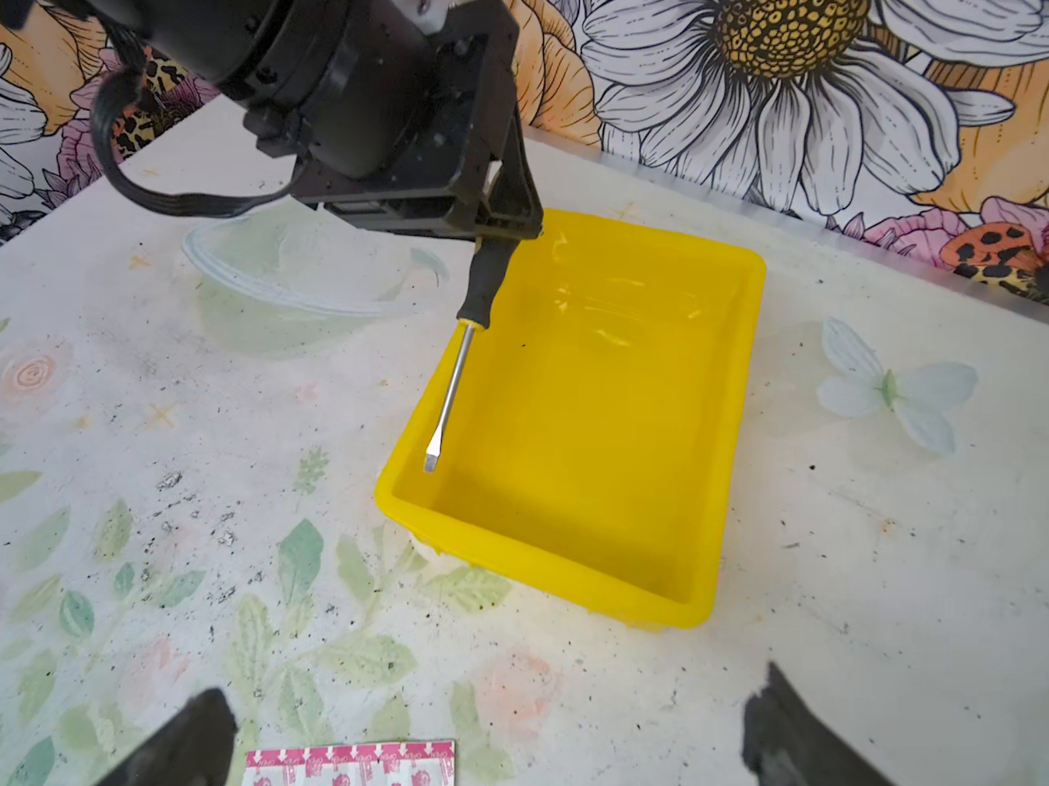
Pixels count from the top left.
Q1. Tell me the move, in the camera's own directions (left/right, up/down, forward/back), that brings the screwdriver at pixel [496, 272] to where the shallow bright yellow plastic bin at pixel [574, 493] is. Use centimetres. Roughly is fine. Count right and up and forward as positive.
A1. 5, -12, 8

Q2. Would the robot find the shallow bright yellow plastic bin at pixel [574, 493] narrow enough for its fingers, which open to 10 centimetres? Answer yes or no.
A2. No

